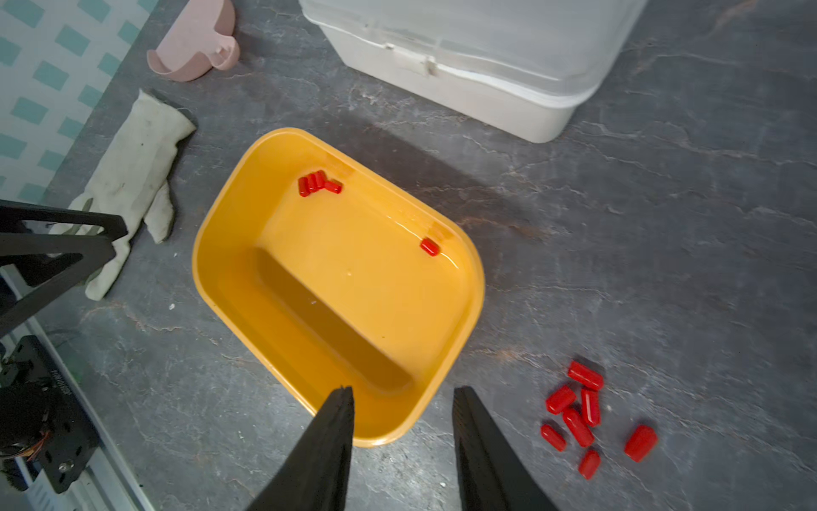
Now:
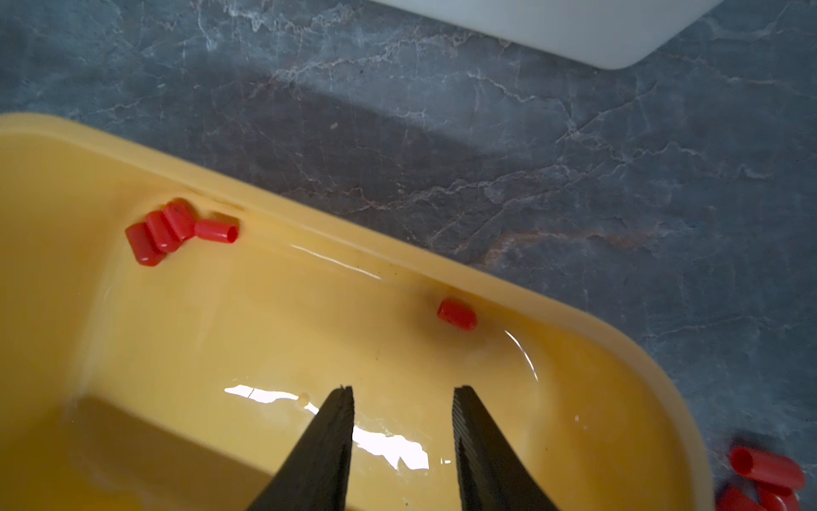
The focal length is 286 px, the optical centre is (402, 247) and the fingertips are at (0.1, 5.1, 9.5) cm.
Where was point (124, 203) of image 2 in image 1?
[301, 167]
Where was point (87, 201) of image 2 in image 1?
[292, 163]
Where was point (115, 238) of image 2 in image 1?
[293, 181]
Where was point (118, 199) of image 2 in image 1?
[300, 165]
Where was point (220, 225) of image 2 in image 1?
[335, 184]
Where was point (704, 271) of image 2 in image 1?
[573, 258]
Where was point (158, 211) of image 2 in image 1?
[312, 173]
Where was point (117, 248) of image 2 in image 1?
[293, 185]
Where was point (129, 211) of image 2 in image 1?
[301, 171]
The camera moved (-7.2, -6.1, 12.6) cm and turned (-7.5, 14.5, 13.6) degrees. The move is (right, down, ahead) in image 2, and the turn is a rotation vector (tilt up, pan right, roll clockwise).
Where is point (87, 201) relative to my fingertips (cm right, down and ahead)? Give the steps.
Match in image 1: (292, 163)
Lens distortion: small
With the camera's turn undone = (292, 163) rotated by (7.5, -14.5, -13.6) degrees = (163, 148)
Disparity in x = 163 - 87 = 76 px
Pixels from centre = 163 - 402 = -239 px
Depth = (focal length × move right - pixels from centre × move ahead) / disparity = (286 × (-7.2) - (-239) × 12.6) / 76 = (-2059.2 - (-3011.4)) / 76 = 952.2 / 76 = 12.5 cm
Right of the camera = (x - centre x) × depth / focal length = (87 - 402) × 12.5 / 286 = -13.8 cm
Down from the camera = (y - centre y) × depth / focal length = (201 - 247) × 12.5 / 286 = -2.0 cm
From the fingertips = (right, down, depth) - fingertips = (-13.8, -2.0, 12.5) - (0.1, 5.1, 9.5) = (-13.9, -7.1, 3.0) cm
Would the fingertips close on that exact spot? no
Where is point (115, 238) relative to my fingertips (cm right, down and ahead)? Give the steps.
Match in image 1: (293, 181)
Lens distortion: small, but non-square pixels can throw off triangulation
Depth by eye ≈ 13.5 cm
Right of the camera = (x - centre x) × depth / focal length = (115 - 402) × 13.5 / 286 = -13.5 cm
Down from the camera = (y - centre y) × depth / focal length = (238 - 247) × 13.5 / 286 = -0.4 cm
From the fingertips = (right, down, depth) - fingertips = (-13.5, -0.4, 13.5) - (0.1, 5.1, 9.5) = (-13.6, -5.5, 4.0) cm
Would the fingertips close on that exact spot? no
